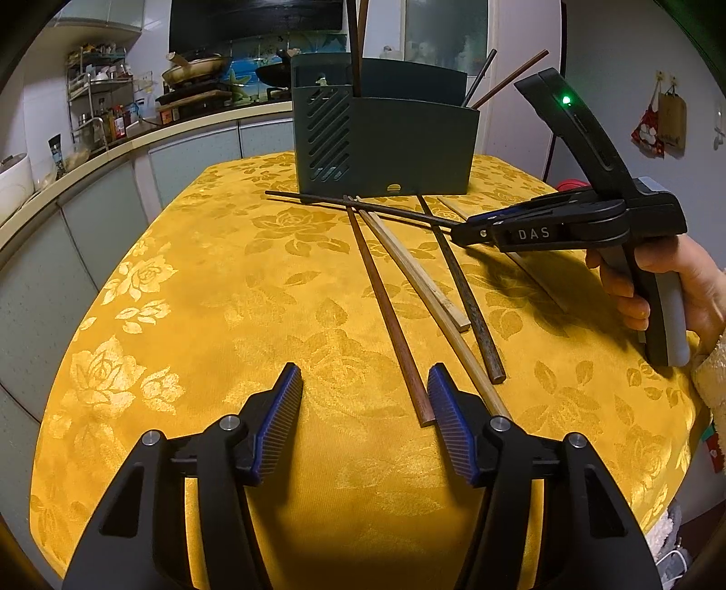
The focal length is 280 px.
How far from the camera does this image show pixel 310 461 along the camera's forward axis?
0.10m

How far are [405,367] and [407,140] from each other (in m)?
0.24

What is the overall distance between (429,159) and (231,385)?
11.42 inches

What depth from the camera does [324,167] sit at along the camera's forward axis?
26.2 cm

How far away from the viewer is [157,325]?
14.7cm

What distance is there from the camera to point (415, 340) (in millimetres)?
146

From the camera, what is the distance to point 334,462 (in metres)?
0.10

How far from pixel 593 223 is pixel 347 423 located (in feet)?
0.49

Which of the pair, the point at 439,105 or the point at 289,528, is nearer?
the point at 289,528

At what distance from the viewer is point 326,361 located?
135 millimetres

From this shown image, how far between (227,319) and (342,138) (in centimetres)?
20.3

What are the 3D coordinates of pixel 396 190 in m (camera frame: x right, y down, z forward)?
(0.039, -0.126, 0.300)

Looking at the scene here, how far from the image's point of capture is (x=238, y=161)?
0.46 meters

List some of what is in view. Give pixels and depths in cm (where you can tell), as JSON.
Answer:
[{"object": "thin dark chopstick", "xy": [363, 205], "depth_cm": 25.9}, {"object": "kitchen counter", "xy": [114, 150]}, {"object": "yellow rose-patterned cloth", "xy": [204, 295], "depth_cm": 17.0}, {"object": "dark green utensil holder", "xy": [386, 136], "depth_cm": 25.2}]

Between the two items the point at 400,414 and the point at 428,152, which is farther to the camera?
the point at 428,152

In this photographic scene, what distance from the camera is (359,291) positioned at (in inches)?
6.92

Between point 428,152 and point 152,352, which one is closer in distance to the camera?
point 152,352

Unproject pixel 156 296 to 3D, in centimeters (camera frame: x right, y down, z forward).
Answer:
(-15.4, -0.4, 16.9)
